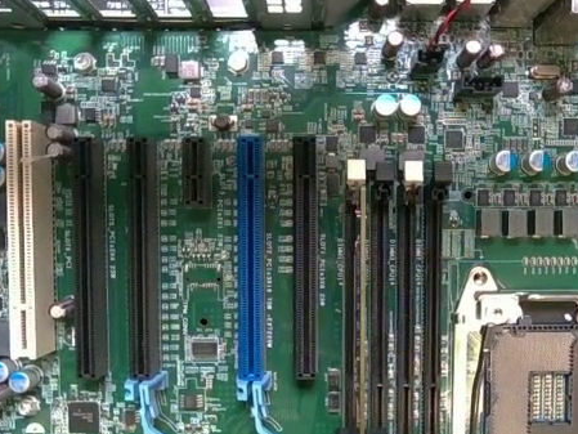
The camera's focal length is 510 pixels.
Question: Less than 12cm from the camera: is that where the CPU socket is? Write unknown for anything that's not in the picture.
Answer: no

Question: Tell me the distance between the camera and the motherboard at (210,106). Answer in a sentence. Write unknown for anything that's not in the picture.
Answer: The range from the camera to the motherboard at (210,106) is 20.1cm.

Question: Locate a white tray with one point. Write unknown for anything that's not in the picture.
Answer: unknown

